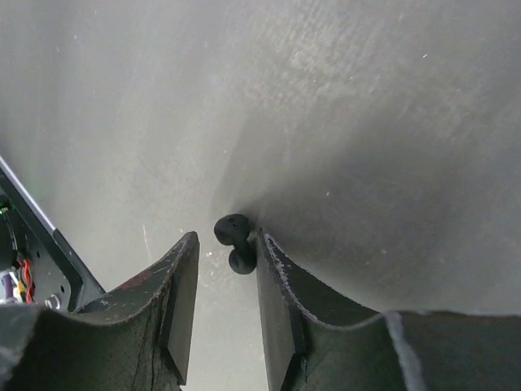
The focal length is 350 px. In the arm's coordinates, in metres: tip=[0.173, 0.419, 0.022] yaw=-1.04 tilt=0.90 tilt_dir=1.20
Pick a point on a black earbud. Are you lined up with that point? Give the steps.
Black earbud: at (235, 244)
Going straight down, the gripper lands at: (228, 239)
Error right in the image ≈ 0.002 m
Error up in the image ≈ -0.002 m
Image right, in the arm's axes = (cos(yaw), sin(yaw)) = (cos(-1.04), sin(-1.04)) = (0.506, -0.862)
Image up, in the arm's axes = (-sin(yaw), cos(yaw)) = (0.862, 0.506)
Move = error right × image right + error up × image up = 0.002 × (0.506, -0.862) + (-0.002) × (0.862, 0.506) = (-0.001, -0.003) m
Target = tip + move = (0.173, 0.419) + (-0.001, -0.003) = (0.172, 0.416) m
Length of the move = √((-0.001)² + (-0.003)²) = 0.003 m
Lined up (within 0.02 m)? 0.003 < 0.02, so yes
